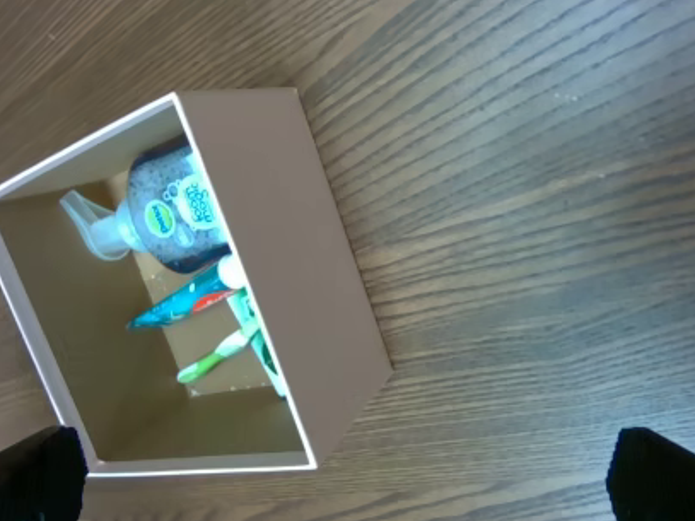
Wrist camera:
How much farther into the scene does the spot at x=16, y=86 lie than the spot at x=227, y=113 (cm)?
16.9 cm
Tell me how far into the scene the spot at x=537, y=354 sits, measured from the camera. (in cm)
31.0 cm
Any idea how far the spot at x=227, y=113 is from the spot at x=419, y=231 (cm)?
12.5 cm
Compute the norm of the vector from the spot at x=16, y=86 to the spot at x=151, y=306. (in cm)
20.8 cm
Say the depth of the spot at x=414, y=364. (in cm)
34.6 cm
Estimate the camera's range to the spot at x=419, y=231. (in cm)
32.0 cm
